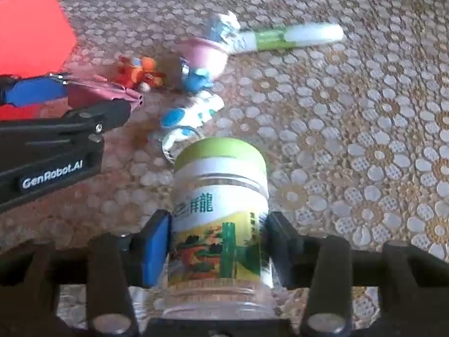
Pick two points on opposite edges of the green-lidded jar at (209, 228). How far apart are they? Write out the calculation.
Physical span ≈ 3.3 cm
Endpoints: (172, 228), (262, 228)
Span in pixels = 262 - 172 = 90 px
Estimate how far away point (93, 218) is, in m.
0.236
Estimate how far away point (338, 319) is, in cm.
5.7
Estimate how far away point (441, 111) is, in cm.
24.1
